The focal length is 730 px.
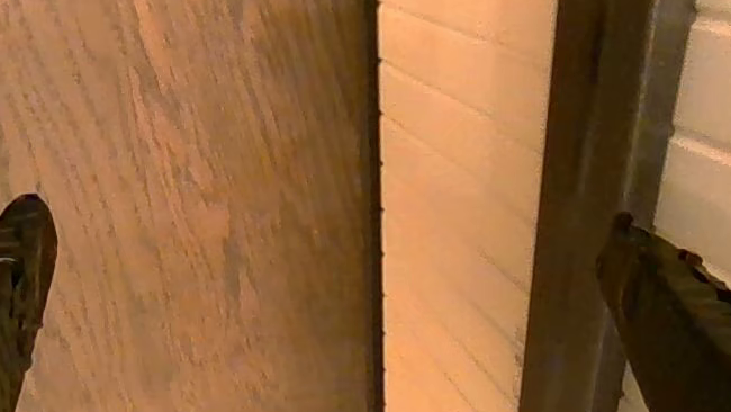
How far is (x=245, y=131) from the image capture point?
0.399 metres

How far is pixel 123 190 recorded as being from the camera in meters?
0.383

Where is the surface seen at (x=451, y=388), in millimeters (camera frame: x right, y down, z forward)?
(32, 70, 277)

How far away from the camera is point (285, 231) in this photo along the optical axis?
0.432m

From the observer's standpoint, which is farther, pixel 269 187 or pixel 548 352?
pixel 269 187

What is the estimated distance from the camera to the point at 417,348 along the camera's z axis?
0.304 m

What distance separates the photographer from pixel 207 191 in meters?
0.403

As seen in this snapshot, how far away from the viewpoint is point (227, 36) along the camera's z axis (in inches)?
14.82

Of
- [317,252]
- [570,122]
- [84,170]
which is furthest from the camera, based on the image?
[317,252]

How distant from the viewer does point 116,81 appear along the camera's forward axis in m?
0.361

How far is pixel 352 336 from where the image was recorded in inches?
18.95

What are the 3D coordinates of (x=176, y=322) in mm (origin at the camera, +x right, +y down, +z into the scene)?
(-115, 70, 425)

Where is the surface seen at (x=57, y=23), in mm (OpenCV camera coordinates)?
(-147, -88, 340)

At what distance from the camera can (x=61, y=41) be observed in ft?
1.128

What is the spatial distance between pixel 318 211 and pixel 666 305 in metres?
0.327

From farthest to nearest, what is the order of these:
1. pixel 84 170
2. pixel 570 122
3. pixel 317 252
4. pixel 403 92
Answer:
pixel 317 252 → pixel 84 170 → pixel 403 92 → pixel 570 122

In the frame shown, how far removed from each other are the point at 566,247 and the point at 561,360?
0.095 ft

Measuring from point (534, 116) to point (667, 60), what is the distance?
5.6 cm

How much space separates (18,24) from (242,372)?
0.806 ft

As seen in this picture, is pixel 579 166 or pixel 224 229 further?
pixel 224 229

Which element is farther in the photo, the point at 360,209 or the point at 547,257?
the point at 360,209

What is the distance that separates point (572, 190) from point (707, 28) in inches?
1.58

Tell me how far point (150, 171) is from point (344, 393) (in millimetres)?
213
